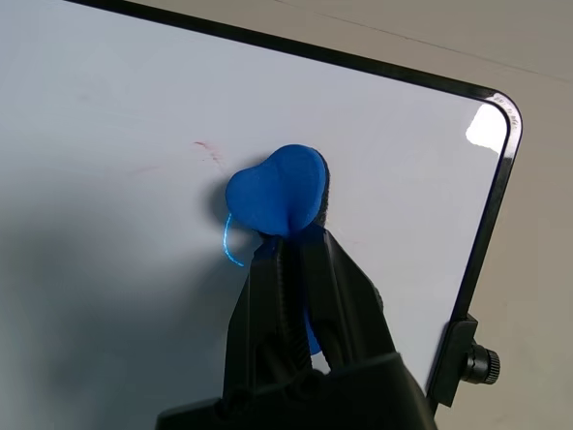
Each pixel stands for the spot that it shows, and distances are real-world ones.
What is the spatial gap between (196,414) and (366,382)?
0.096 ft

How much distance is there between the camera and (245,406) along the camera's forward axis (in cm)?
6.5

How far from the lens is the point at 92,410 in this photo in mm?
174

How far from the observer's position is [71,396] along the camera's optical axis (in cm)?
17.3

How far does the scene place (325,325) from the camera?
0.08m

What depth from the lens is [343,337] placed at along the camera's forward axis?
78mm

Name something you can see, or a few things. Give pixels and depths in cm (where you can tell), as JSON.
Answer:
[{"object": "small black knob", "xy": [481, 364]}, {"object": "short cyan stroke", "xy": [225, 241]}, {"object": "bright-blue eraser", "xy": [278, 192], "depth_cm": 12.8}]

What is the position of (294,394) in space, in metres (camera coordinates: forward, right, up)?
(0.063, 0.001, -0.030)

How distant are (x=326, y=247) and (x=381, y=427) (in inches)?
2.06

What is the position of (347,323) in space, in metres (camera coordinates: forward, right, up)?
(0.080, 0.013, -0.023)

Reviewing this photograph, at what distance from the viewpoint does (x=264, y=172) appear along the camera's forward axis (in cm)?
13.1

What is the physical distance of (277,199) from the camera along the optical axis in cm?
12.7

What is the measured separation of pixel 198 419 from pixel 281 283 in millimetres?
41

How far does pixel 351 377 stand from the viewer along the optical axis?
0.06 m
